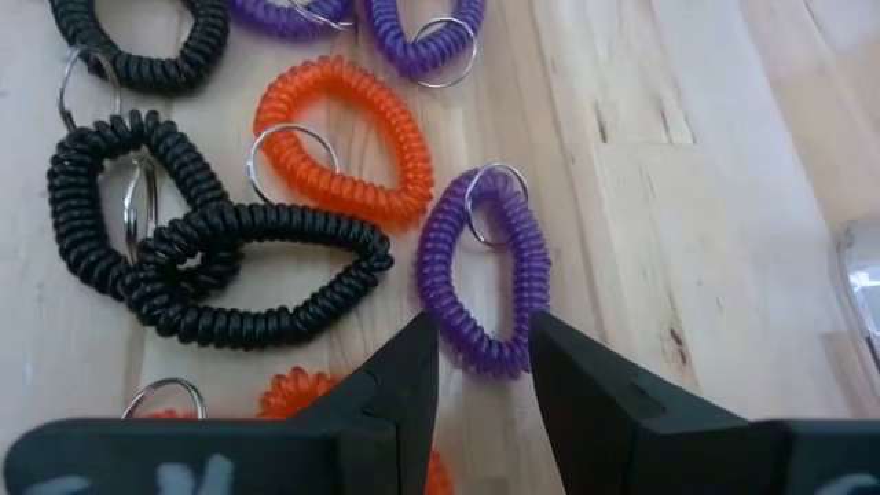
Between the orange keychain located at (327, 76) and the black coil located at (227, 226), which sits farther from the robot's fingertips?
orange keychain
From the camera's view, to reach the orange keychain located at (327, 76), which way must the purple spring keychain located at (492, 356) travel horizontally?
left
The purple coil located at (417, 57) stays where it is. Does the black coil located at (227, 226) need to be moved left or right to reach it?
right
